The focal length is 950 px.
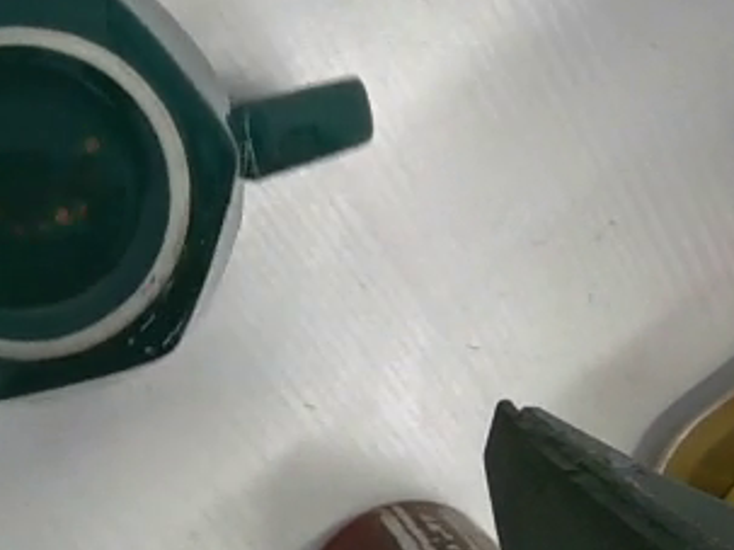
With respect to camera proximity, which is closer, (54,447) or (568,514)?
(568,514)

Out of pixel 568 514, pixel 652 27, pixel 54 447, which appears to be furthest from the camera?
pixel 652 27

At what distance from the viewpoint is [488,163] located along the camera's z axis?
278mm

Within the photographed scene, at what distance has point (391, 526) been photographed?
27.2cm

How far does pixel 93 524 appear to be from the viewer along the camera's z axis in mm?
253

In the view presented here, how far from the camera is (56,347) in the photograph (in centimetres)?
15.3

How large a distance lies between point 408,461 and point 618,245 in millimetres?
90

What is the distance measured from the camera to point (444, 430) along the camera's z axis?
11.28 inches

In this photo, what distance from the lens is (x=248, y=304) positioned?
25.9 cm

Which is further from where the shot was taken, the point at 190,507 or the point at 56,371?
the point at 190,507

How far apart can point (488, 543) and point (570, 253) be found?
0.088m

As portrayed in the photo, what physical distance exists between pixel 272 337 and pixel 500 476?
126 mm

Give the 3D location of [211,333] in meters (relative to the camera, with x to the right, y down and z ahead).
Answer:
(-0.043, 0.016, 0.257)

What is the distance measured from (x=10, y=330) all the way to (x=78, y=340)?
1.1 centimetres

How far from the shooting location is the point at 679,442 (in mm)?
308

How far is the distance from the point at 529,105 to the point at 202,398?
0.124m

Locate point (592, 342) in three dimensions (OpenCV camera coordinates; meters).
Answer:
(0.067, 0.021, 0.299)

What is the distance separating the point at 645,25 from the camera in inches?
11.37

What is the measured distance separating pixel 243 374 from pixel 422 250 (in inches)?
2.43

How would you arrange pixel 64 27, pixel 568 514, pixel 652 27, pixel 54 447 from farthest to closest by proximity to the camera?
pixel 652 27
pixel 54 447
pixel 64 27
pixel 568 514

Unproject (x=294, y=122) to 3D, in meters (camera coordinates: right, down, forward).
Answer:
(-0.017, -0.034, 0.211)

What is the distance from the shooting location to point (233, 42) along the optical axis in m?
0.247
